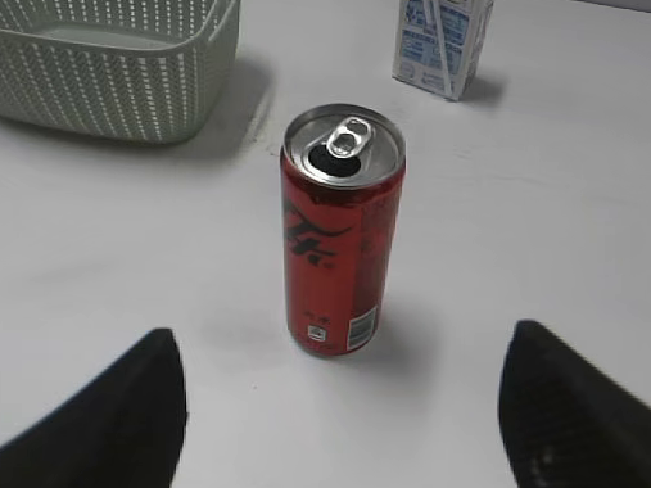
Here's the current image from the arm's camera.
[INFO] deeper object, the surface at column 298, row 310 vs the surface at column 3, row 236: The surface at column 3, row 236
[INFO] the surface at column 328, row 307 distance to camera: 31.5 cm
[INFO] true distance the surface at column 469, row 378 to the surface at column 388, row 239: 11.3 cm
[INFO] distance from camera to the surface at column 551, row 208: 43.8 cm
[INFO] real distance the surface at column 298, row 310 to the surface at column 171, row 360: 22.2 cm
